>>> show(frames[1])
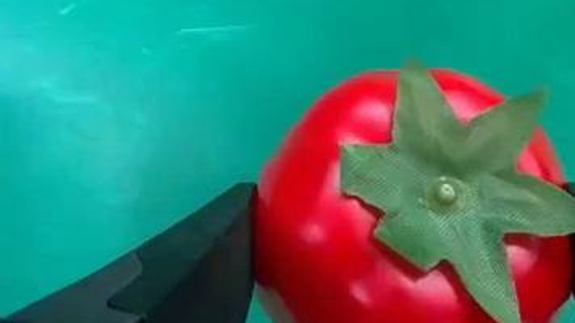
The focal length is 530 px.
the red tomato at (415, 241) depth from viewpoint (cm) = 8.6
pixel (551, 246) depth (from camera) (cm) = 8.8
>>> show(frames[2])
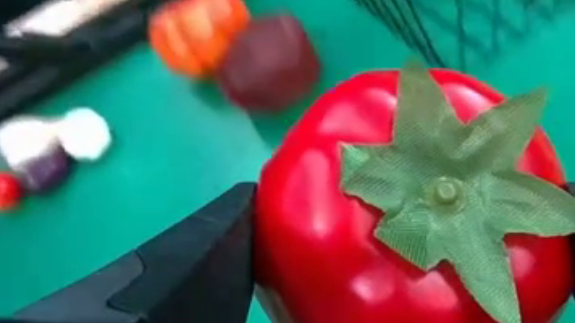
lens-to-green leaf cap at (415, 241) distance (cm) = 8.4
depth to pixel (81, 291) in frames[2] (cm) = 6.9
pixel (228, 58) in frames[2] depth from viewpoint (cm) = 38.1
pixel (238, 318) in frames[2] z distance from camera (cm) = 9.5
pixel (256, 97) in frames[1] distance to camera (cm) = 16.3
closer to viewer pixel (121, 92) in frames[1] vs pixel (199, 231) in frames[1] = pixel (199, 231) in frames[1]
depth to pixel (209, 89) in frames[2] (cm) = 45.9
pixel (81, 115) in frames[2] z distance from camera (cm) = 45.7
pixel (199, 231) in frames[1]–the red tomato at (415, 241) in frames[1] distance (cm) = 3.5
